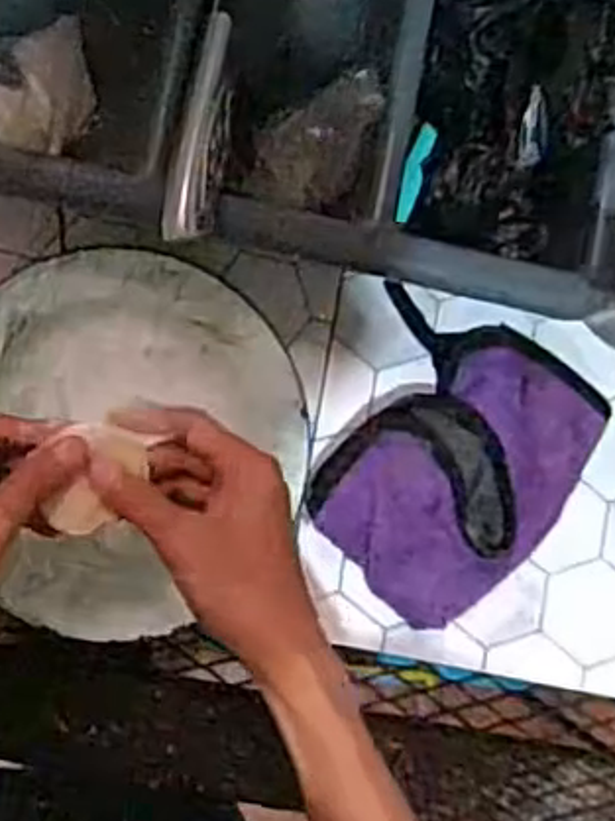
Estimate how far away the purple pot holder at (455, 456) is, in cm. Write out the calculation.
Edge pixels: (513, 328), (400, 620)
Real span ≈ 18.5 cm
Apparent span = √((513 - 400)² + (620 - 328)²) = 313 px
Focal length ≈ 1090 px
Distance from the camera = focal length · real span / apparent span = 1090 · 18.5 / 313 = 64.4 cm
